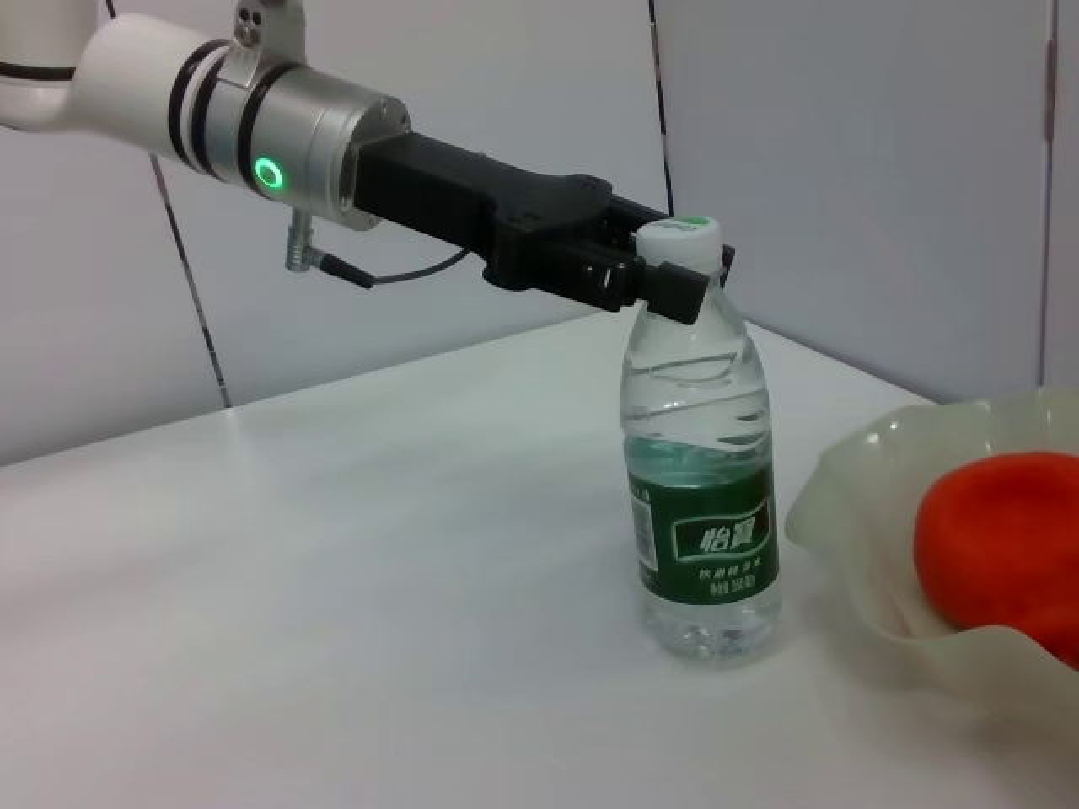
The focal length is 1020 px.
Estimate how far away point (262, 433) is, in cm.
74.8
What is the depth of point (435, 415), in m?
0.733
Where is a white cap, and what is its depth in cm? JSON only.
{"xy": [675, 243], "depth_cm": 36.0}
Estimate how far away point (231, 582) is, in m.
0.554
